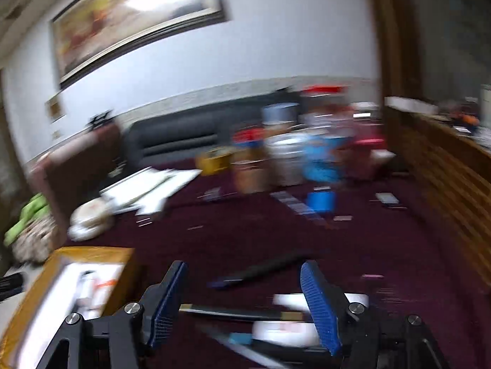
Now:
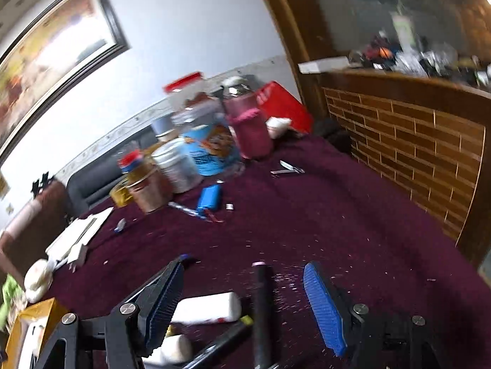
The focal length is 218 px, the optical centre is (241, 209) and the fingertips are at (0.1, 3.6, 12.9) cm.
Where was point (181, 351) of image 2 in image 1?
[315, 338]
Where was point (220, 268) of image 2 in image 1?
[334, 271]
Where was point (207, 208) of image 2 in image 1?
[323, 212]
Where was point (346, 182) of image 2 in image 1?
[434, 232]
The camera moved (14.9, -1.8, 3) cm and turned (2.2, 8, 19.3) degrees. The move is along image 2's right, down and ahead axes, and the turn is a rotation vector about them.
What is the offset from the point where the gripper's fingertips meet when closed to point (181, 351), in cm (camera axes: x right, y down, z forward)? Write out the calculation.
In image 1: (315, 338)
Lens distortion: too large to triangulate
Depth by eye ≈ 16.9 cm
Right of the camera ≈ -5.7 cm
Down from the camera ≈ 13.4 cm
Offset = (right, down, depth) - fingertips = (-5.7, 13.4, 16.9) - (0.1, 3.6, 12.9) = (-5.8, 9.8, 4.0) cm
Is that point where the fingertips would close? no
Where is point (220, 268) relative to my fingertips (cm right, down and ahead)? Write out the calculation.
In image 1: (334, 271)
Lens distortion: too large to triangulate
Depth by eye ≈ 27.2 cm
Right of the camera ≈ -2.8 cm
Down from the camera ≈ 7.6 cm
Offset = (right, down, depth) - fingertips = (-2.8, 7.6, 27.2) - (0.1, 3.6, 12.9) = (-2.9, 4.0, 14.3) cm
Is that point where the fingertips would close? no
